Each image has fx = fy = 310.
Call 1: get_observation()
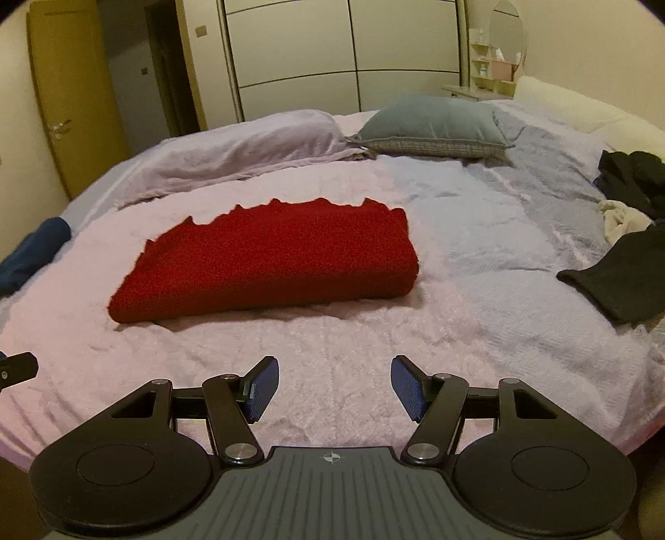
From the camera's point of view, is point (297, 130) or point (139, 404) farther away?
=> Point (297, 130)
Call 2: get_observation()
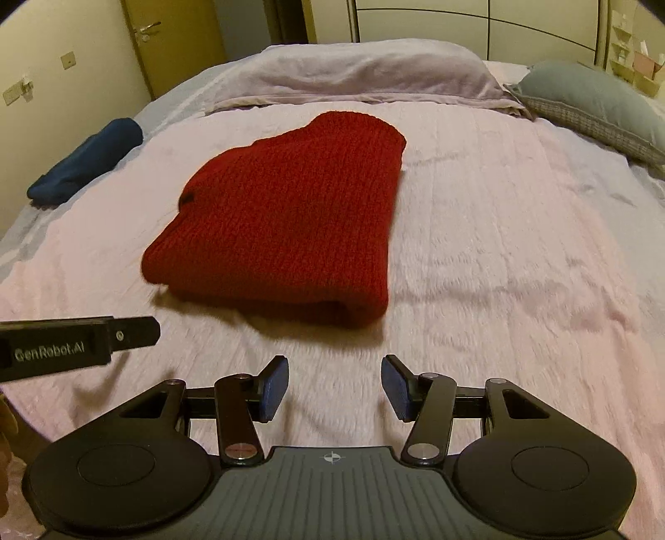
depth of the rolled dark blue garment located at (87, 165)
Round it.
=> 19 inches
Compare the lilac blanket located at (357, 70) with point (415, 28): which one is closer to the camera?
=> The lilac blanket located at (357, 70)
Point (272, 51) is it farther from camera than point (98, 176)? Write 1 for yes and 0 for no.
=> 1
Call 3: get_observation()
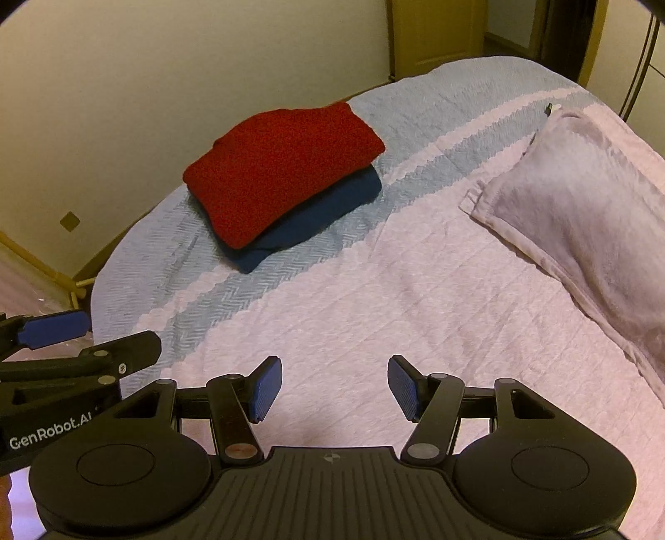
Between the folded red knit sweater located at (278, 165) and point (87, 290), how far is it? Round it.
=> 56 inches
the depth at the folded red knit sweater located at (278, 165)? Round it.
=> 17 inches
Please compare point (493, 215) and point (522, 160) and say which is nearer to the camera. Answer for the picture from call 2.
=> Point (493, 215)
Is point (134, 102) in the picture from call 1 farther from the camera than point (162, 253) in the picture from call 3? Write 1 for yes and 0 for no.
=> 1
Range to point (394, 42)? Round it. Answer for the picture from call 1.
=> 68 inches
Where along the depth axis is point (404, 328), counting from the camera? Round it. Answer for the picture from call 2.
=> 9 inches
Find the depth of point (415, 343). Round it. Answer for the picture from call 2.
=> 8 inches
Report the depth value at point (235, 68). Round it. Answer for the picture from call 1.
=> 72 inches
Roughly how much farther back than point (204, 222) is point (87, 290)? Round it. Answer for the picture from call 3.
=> 28 inches
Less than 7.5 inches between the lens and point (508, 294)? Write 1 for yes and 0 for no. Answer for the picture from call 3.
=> 0
